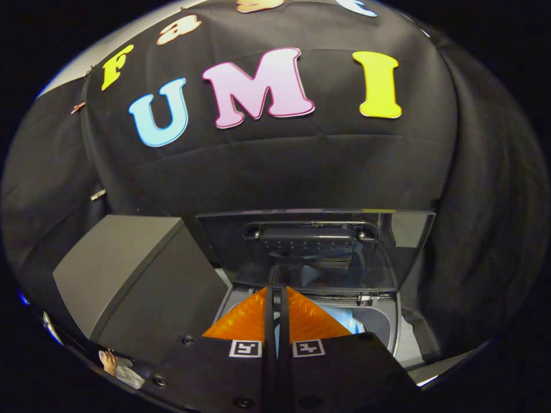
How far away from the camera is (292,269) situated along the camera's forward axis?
293 mm

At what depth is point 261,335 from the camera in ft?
0.244

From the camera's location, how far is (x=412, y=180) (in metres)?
0.666

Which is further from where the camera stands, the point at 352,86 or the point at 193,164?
the point at 193,164

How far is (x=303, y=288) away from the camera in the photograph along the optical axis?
1.015 ft

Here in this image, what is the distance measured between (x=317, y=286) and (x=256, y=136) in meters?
0.610

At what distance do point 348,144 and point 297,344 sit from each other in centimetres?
71.6

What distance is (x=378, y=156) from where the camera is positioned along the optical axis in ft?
2.108

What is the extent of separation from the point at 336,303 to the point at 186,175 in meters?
0.805

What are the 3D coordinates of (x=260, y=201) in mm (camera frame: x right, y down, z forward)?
(-67, -25, 838)

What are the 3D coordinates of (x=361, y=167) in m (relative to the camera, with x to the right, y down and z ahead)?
(0.336, -0.180, 0.681)

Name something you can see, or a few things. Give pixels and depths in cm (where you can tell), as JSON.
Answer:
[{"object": "raised lid", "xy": [315, 249]}, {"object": "open washing machine", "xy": [379, 323], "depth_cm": 24.5}]

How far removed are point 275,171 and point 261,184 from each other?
9.0 centimetres

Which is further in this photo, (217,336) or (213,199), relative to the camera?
(213,199)

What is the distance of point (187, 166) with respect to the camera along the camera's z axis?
766 millimetres

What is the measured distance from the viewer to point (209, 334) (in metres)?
0.072

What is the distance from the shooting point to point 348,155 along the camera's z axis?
2.172 feet

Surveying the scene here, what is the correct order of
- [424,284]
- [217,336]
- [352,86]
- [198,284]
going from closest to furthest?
[217,336] < [198,284] < [352,86] < [424,284]
